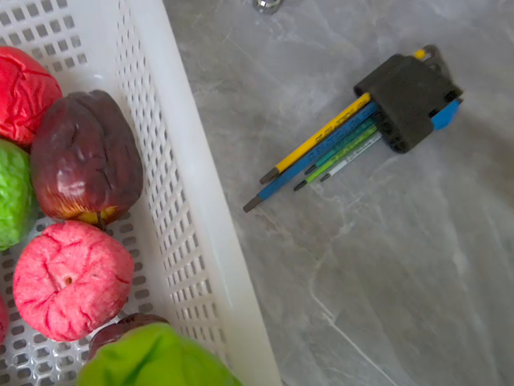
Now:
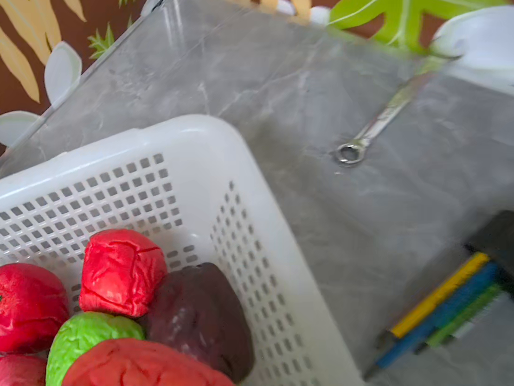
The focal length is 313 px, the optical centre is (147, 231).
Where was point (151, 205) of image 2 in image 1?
[46, 27]
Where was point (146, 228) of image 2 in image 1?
[43, 59]
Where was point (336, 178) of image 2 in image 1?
[252, 25]
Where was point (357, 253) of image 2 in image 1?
[260, 100]
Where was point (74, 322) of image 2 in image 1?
out of view
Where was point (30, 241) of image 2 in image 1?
out of view
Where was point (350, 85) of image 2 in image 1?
out of view
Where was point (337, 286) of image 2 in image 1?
[236, 131]
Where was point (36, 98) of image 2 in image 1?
out of view
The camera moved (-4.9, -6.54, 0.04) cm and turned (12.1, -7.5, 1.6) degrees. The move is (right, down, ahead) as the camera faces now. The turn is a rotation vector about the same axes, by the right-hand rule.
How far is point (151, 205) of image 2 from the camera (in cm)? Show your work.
Same point in image 1: (46, 27)
Lens distortion: small, but non-square pixels can throw off triangulation
Estimated depth ≈ 25.9 cm
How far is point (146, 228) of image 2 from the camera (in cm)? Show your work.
Same point in image 1: (43, 59)
Lens distortion: small, but non-square pixels can throw off triangulation
Estimated depth ≈ 27.4 cm
